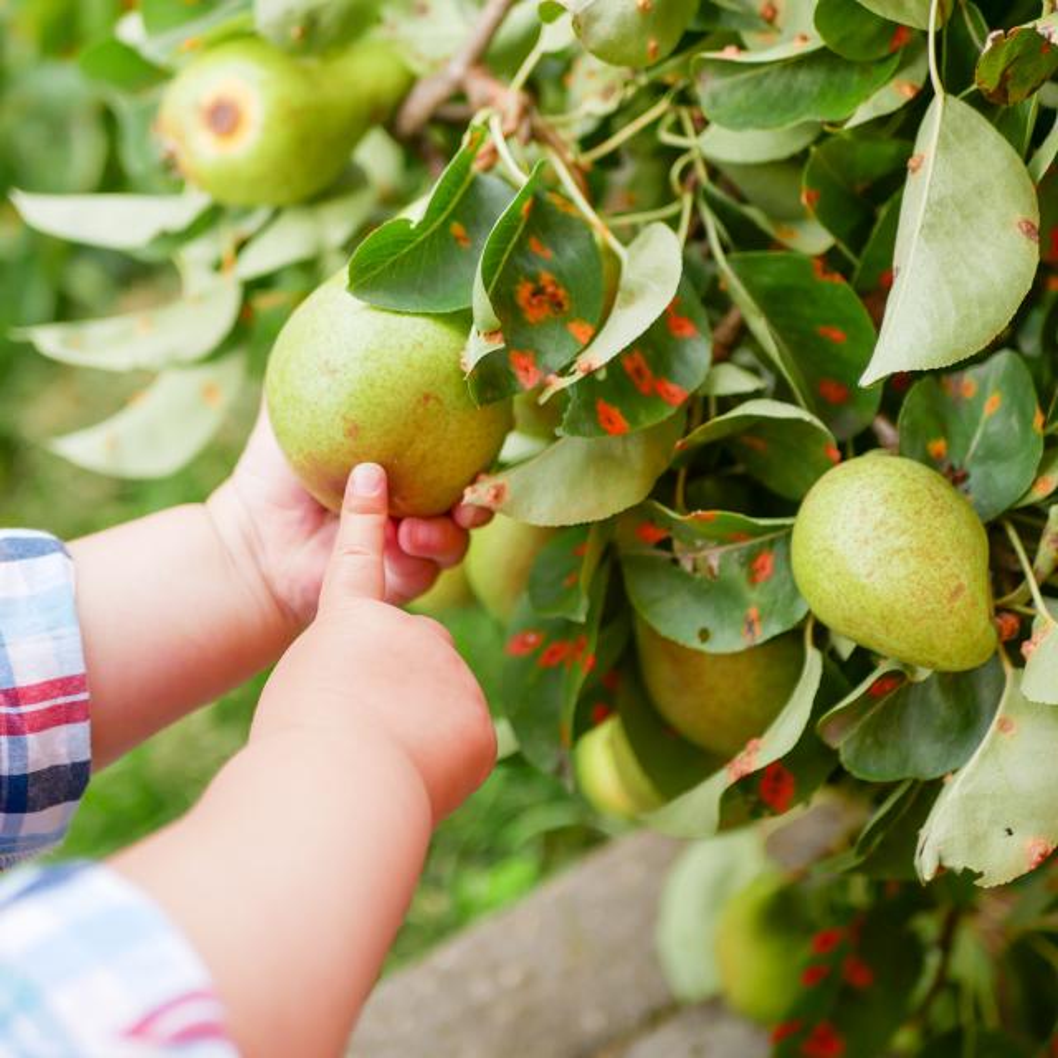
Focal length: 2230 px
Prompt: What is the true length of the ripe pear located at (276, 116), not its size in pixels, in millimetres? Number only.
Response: 88

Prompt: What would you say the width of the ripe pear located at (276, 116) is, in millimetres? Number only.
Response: 58

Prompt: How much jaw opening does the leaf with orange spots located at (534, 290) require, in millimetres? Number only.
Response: 36

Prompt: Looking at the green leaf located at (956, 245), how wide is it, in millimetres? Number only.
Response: 37

